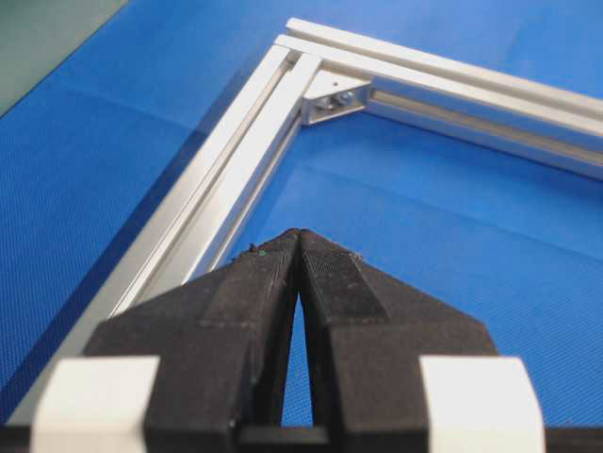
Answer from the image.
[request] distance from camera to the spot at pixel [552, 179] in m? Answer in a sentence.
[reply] The camera sees the spot at pixel [552, 179] at a depth of 0.309m.
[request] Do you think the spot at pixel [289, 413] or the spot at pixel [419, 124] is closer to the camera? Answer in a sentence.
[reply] Between the spot at pixel [289, 413] and the spot at pixel [419, 124], the one more in the foreground is the spot at pixel [289, 413].
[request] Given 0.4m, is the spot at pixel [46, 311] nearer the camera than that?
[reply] Yes
